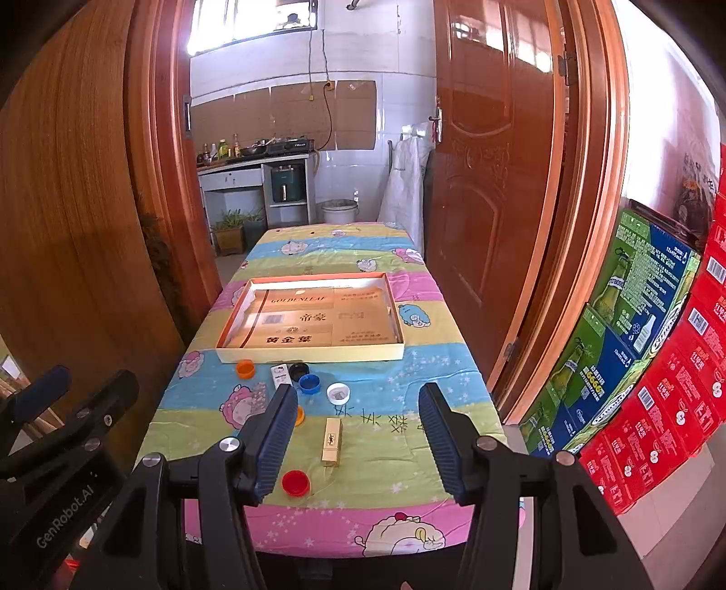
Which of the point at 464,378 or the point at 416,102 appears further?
the point at 416,102

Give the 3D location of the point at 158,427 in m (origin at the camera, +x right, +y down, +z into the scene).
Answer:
(-0.294, 0.161, 0.302)

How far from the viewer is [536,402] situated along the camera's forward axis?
2.465ft

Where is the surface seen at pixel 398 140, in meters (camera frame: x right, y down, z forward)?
(0.325, -1.519, 2.036)

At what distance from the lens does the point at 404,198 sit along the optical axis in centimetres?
168.6

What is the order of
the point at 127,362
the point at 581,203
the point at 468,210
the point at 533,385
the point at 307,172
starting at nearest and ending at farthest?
1. the point at 127,362
2. the point at 581,203
3. the point at 533,385
4. the point at 468,210
5. the point at 307,172

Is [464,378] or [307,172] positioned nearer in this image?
[464,378]

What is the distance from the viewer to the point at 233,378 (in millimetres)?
392

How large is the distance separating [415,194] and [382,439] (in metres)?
1.650

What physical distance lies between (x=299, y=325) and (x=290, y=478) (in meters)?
0.280

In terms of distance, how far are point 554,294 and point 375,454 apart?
0.615 metres

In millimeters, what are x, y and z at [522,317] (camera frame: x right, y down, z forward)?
(494, 3, 750)

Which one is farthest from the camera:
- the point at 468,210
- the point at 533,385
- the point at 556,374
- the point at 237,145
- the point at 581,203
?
the point at 237,145

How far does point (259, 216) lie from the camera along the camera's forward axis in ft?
6.598

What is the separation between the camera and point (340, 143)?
2018 millimetres

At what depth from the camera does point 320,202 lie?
7.381ft

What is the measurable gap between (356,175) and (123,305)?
2250 millimetres

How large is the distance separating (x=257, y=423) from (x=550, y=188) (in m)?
0.745

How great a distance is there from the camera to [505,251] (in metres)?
0.754

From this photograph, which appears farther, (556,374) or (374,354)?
(556,374)

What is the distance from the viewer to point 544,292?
2.067 ft

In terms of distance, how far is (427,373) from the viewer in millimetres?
404

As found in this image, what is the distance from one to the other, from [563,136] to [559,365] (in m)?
0.617
